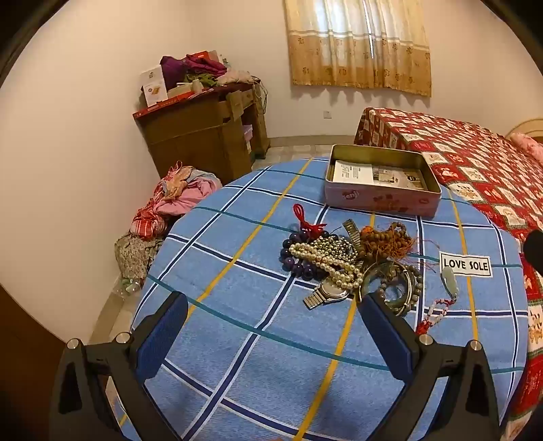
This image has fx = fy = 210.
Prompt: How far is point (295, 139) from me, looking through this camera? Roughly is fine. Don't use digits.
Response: two hundred twelve centimetres

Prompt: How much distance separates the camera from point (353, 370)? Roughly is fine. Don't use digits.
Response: fourteen centimetres

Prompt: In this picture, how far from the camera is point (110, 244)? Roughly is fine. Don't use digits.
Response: eighty-eight centimetres

